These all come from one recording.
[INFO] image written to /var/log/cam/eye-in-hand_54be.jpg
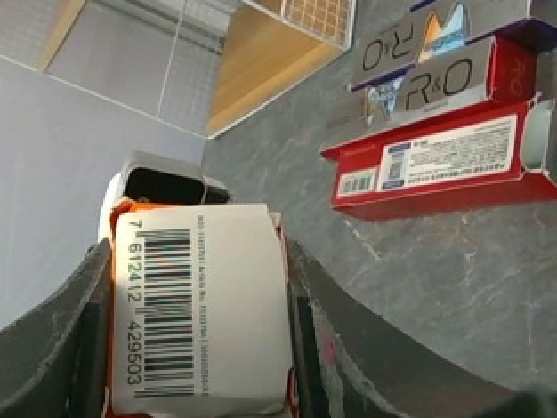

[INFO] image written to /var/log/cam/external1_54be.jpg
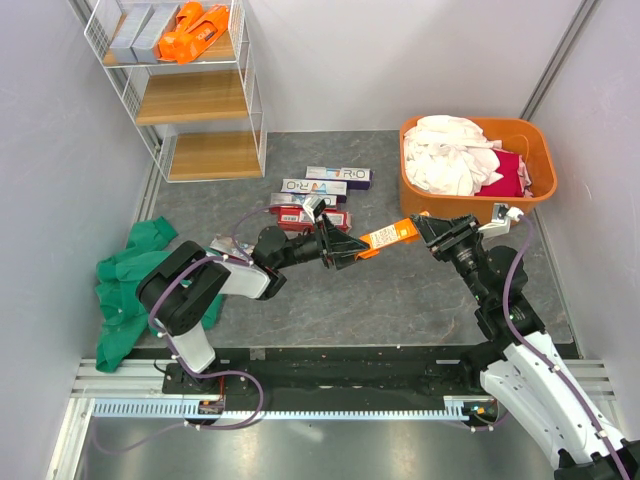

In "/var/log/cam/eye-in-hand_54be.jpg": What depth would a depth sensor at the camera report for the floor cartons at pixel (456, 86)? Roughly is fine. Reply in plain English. The floor cartons at pixel (456, 86) has a depth from the camera of 0.47m.
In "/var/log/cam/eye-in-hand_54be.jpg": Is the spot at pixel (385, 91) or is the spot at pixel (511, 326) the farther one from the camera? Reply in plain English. Of the pair the spot at pixel (385, 91) and the spot at pixel (511, 326), the one farther out is the spot at pixel (385, 91).
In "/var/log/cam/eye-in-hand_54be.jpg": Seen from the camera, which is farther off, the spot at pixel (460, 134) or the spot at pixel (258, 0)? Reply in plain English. Comparing the spot at pixel (258, 0) and the spot at pixel (460, 134), the more distant object is the spot at pixel (258, 0).
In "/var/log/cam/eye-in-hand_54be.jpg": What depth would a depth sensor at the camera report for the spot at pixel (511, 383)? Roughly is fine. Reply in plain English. The spot at pixel (511, 383) sits 0.42m from the camera.
